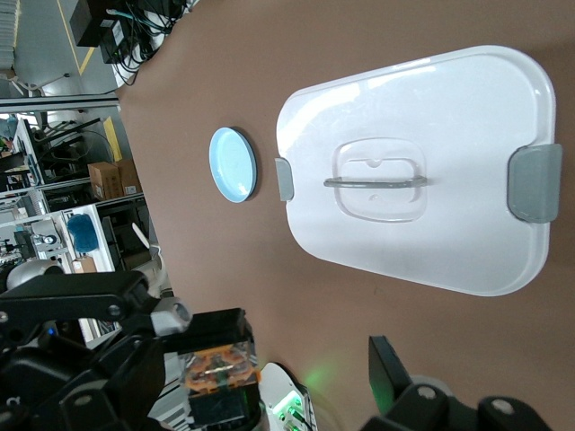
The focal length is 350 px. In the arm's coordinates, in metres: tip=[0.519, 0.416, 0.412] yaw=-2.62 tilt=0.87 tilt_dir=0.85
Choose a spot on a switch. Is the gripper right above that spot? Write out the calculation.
Switch: at (216, 373)
Where the gripper would land: (479, 212)
Error right in the image: about -0.014 m
Error up in the image: about -0.015 m
Image right, in the arm's axes = (cos(yaw), sin(yaw)) = (cos(-2.62), sin(-2.62)) = (-0.867, -0.498)
Image up, in the arm's axes = (-sin(yaw), cos(yaw)) = (0.498, -0.867)
Move = error right * image right + error up * image up = -0.014 * (-0.867, -0.498) + (-0.015) * (0.498, -0.867) = (0.005, 0.020) m
Target = tip + move = (0.519, 0.416) + (0.005, 0.020) = (0.524, 0.436) m
Length of the move = sqrt(0.005^2 + 0.020^2) = 0.021 m
Lined up (within 0.02 m)? 0.021 >= 0.02, so no
